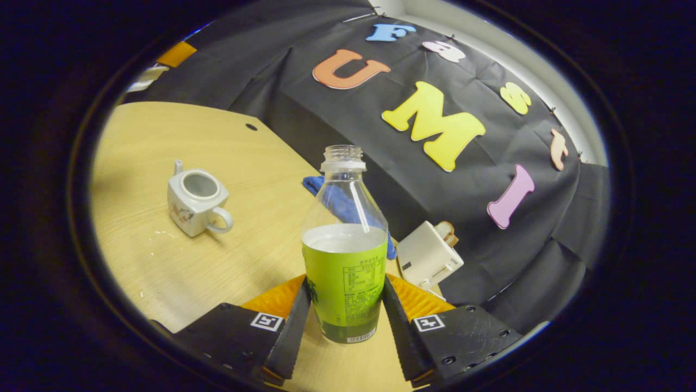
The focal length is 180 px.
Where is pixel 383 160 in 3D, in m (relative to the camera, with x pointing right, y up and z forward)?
(0.126, 0.169, 0.623)

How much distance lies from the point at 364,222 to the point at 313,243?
0.111ft

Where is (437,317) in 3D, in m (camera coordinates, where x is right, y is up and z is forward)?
(0.045, -0.067, 0.060)

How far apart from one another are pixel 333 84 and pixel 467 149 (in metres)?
0.662

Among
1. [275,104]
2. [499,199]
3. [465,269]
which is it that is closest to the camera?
[499,199]

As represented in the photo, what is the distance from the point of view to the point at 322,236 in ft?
0.327

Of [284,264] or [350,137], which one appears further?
[350,137]

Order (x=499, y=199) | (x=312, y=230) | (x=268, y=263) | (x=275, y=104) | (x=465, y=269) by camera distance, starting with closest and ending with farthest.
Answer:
(x=312, y=230) → (x=268, y=263) → (x=499, y=199) → (x=465, y=269) → (x=275, y=104)

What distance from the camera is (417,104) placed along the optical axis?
1.866 ft

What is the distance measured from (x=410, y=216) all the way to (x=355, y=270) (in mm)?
582

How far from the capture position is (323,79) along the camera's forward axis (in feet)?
2.061

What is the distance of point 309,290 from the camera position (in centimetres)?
11.7

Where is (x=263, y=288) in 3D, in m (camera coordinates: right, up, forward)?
(-0.106, -0.123, 0.169)

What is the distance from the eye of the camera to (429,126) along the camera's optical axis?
1.871 ft

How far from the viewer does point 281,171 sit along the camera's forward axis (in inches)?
19.40

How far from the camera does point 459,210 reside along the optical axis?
0.573m

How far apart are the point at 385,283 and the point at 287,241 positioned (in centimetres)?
20.8

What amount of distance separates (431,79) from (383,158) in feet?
1.661

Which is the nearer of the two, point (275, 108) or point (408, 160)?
point (408, 160)

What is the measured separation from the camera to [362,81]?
598mm

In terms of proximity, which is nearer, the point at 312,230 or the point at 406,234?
the point at 312,230

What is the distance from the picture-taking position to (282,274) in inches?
8.25

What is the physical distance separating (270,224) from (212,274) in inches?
6.32
